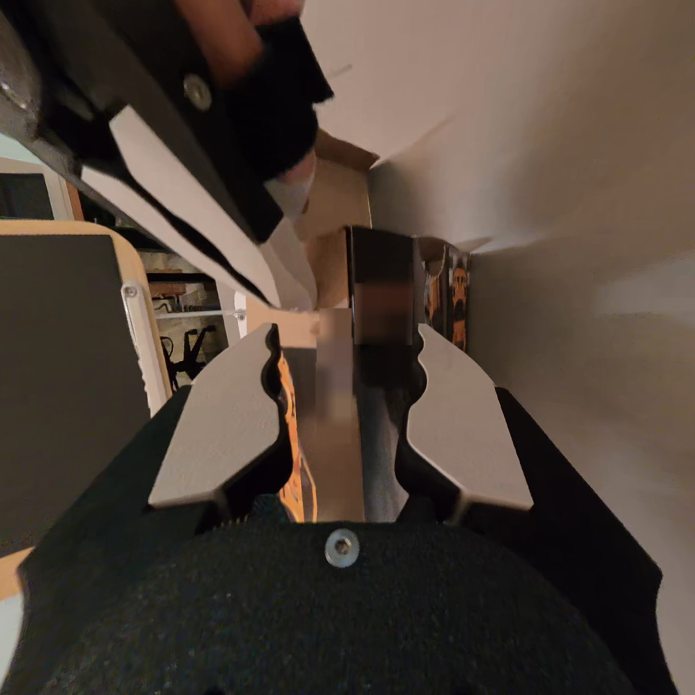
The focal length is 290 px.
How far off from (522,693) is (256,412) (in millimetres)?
68

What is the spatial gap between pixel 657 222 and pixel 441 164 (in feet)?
0.459

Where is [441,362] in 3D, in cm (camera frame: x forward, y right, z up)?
(10.1, 3.3, -0.5)

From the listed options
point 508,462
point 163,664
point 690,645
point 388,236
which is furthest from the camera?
point 690,645

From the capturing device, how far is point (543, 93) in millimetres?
180

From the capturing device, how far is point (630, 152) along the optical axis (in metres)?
0.160

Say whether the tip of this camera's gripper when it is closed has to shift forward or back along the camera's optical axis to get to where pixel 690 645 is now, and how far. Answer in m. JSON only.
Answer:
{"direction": "forward", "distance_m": 0.034}

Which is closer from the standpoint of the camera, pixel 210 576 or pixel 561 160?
pixel 210 576

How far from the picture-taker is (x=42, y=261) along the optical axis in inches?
10.77

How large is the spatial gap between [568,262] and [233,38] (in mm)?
205

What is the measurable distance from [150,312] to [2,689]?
334 millimetres

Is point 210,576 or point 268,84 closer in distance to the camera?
point 210,576

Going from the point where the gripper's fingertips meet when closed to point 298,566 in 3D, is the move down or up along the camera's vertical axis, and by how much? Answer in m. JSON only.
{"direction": "down", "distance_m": 0.044}

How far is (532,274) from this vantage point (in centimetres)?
20.0

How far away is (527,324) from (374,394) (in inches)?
5.41

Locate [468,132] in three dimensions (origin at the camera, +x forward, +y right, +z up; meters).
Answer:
(0.212, 0.088, 0.156)

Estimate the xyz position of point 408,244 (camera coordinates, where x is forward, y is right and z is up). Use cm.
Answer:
(15.1, 3.2, 5.3)

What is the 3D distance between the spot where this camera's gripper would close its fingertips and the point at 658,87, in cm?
20.2

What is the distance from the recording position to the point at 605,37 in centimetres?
15.8

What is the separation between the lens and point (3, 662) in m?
2.493

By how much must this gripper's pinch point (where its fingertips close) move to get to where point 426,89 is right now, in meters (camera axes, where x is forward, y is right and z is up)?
(0.082, 0.062, 0.191)

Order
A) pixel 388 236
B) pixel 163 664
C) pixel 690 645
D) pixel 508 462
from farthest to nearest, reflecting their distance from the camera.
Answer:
pixel 690 645
pixel 388 236
pixel 508 462
pixel 163 664

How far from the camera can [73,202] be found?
1.196m

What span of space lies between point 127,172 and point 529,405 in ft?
0.846

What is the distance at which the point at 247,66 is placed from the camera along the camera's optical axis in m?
0.075

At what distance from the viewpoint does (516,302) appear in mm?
209
